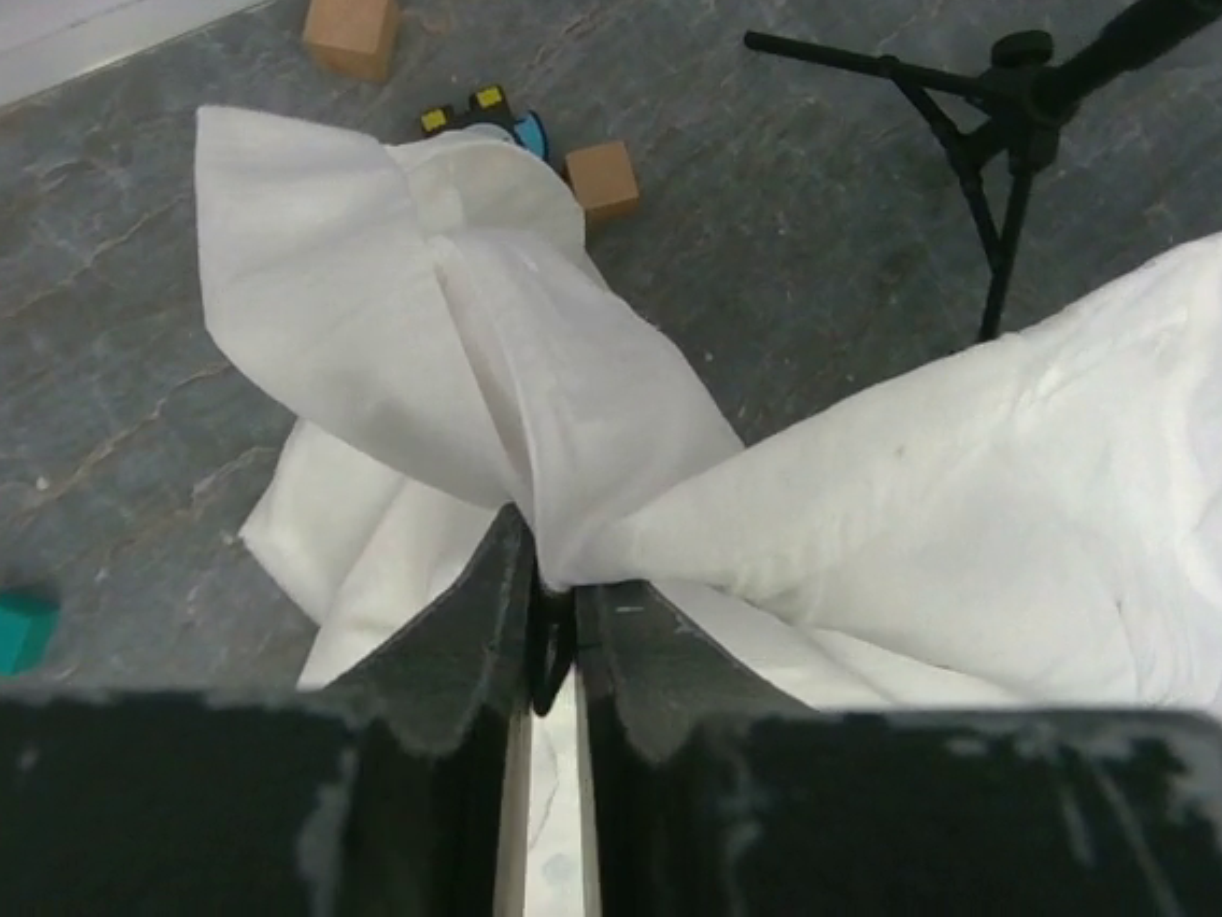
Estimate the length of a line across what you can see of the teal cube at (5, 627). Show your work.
True size ≈ 3.3 cm
Edges: (5, 588), (5, 674)
Apparent size = 674 - 588 = 86 px
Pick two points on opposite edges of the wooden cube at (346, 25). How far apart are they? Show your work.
True size ≈ 3.6 cm
Edges: (306, 16), (396, 37)
Apparent size = √((396 - 306)² + (37 - 16)²) = 92 px
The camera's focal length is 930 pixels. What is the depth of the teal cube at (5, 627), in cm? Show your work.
Depth = focal length × true size / apparent size = 930 × 3.3 / 86 = 35.7 cm
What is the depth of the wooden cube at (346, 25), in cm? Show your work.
Depth = focal length × true size / apparent size = 930 × 3.6 / 92 = 36.4 cm
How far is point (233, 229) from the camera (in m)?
0.147
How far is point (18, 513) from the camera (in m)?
0.381
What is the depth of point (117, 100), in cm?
39.1
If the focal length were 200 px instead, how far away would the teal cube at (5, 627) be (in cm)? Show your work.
Depth = focal length × true size / apparent size = 200 × 3.3 / 86 = 7.7 cm
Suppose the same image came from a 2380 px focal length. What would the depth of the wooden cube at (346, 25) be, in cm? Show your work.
Depth = focal length × true size / apparent size = 2380 × 3.6 / 92 = 93.1 cm
